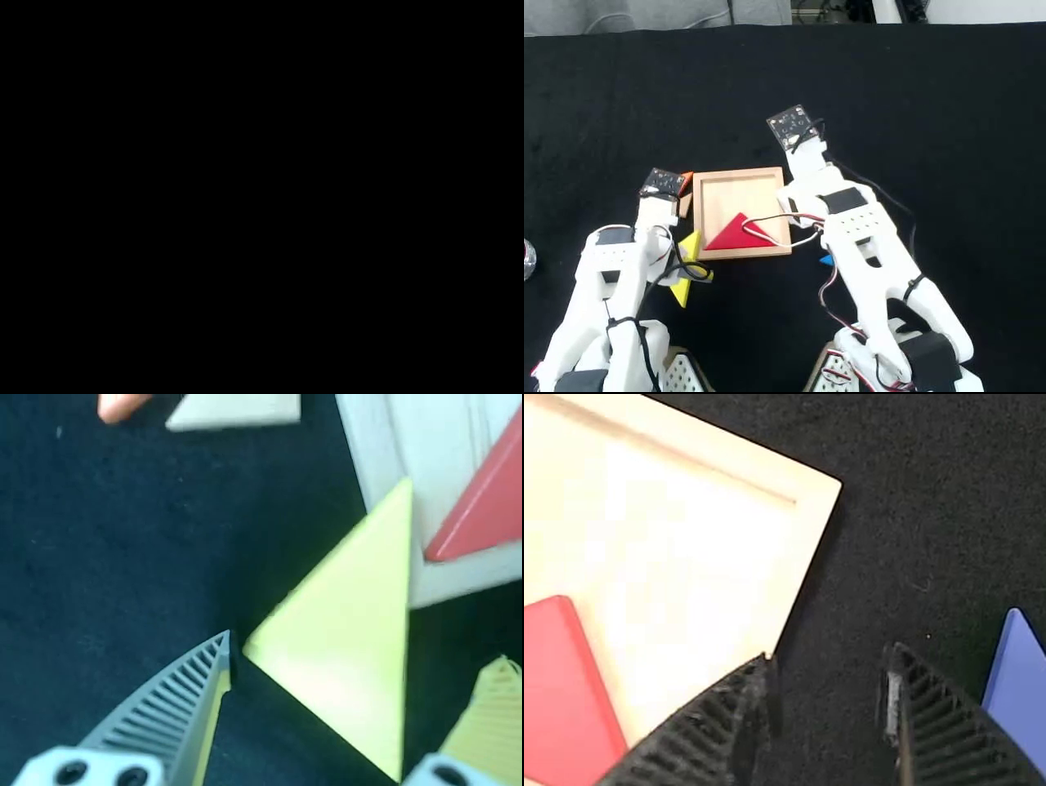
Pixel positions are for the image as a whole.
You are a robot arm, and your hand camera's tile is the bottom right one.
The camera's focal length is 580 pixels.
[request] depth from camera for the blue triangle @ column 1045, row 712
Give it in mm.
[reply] 166 millimeters
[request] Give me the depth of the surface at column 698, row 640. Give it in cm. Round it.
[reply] 17 centimeters
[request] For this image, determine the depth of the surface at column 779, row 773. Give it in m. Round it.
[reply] 0.17 meters
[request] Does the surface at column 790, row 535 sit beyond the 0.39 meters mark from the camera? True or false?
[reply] false
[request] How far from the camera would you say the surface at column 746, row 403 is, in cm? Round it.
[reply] 18 centimeters
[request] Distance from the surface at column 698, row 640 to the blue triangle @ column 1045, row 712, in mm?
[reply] 103 millimeters
